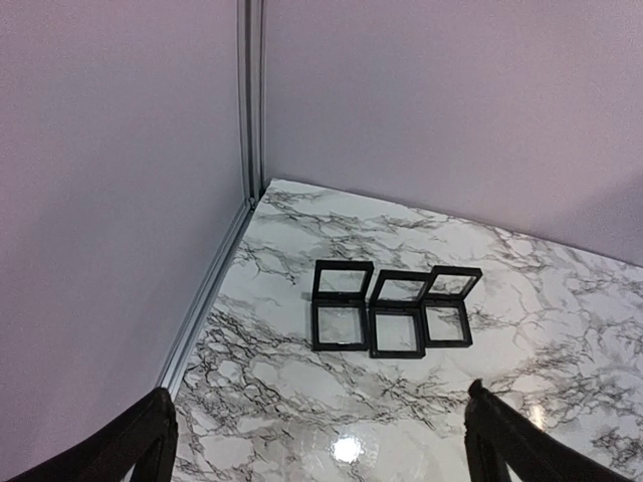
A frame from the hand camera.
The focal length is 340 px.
Is the point at 428,394 at a shallower depth than the point at 29,124? Return a boolean. -> false
Now find how far the point at 265,407 is from the point at 141,375. Roughly is fine. -> Somewhere around 148mm.
Which lies at a shorter distance from the camera: the point at 304,325 or the point at 265,407? -> The point at 265,407 is nearer.
Give me the direct distance from the point at 29,124 to the point at 428,394. Roughly is fine. -> I get 455mm.
How far into the scene is the point at 357,17, counting from the camera? Roughly is fine. -> Around 381mm.
Next, the distance between the point at 357,17 and the point at 304,325. Roughly is fine. -> ~403mm
